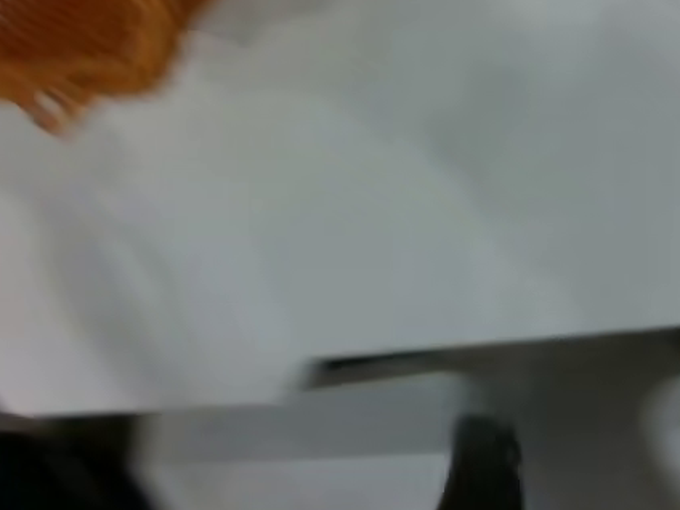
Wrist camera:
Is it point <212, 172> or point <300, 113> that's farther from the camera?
point <212, 172>
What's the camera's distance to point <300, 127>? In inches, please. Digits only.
19.2
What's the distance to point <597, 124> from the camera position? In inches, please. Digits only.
14.6
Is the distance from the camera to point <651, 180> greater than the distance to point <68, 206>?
No.
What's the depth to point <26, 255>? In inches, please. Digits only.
31.0
